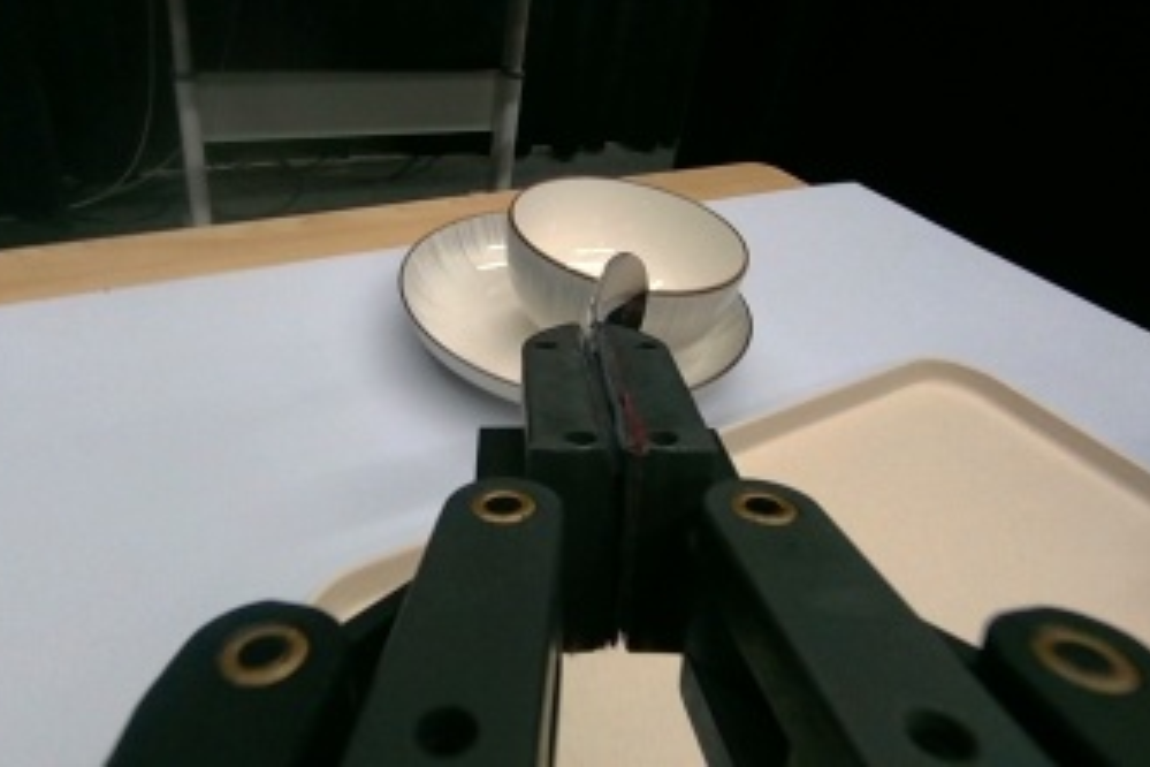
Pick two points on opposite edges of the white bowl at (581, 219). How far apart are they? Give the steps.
Physical size ≈ 11.2 cm
Edge pixels: (508, 241), (740, 278)
Apparent size = √((740 − 508)² + (278 − 241)²) = 235 px
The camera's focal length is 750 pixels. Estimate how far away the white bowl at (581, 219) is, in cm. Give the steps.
Depth = focal length × physical size / apparent size = 750 × 11.2 / 235 = 35.7 cm
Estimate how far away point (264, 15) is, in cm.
157.0
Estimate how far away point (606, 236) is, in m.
0.396
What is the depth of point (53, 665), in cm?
22.7
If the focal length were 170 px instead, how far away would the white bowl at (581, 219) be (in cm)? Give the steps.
Depth = focal length × physical size / apparent size = 170 × 11.2 / 235 = 8.1 cm
